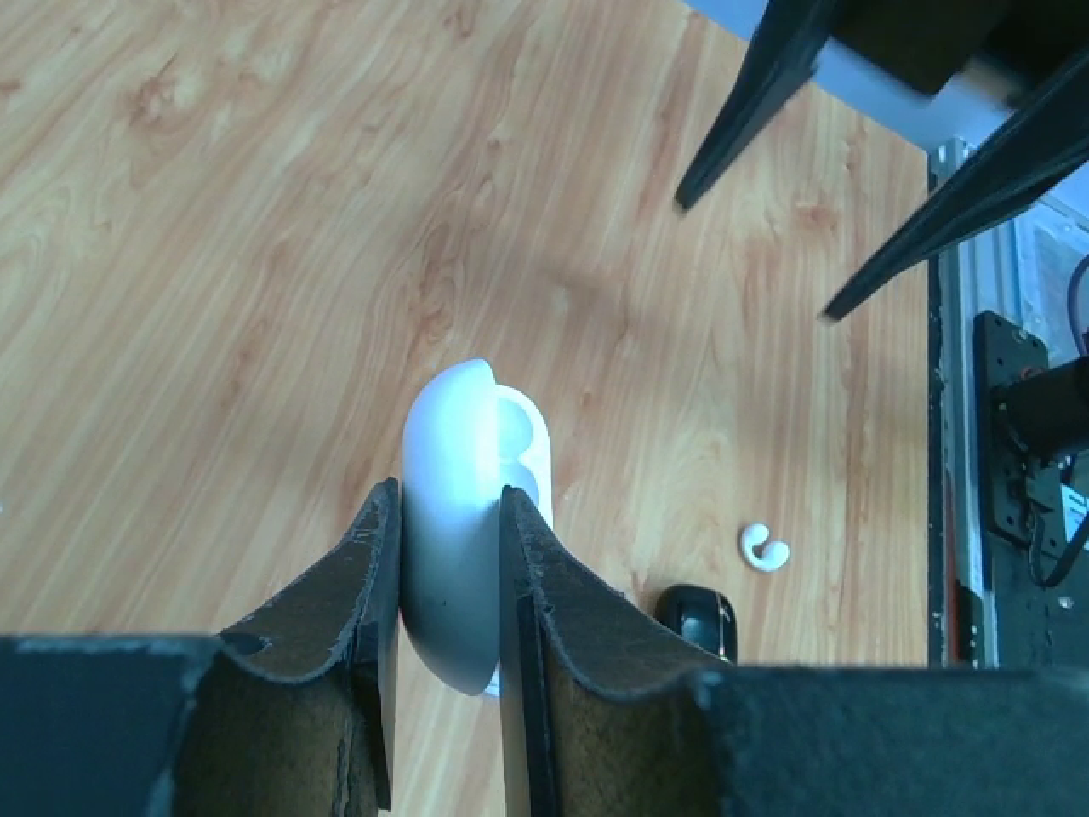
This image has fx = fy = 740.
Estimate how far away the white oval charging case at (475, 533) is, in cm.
13.8
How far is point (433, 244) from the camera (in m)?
0.437
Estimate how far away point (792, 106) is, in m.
0.624
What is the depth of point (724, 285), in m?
0.511
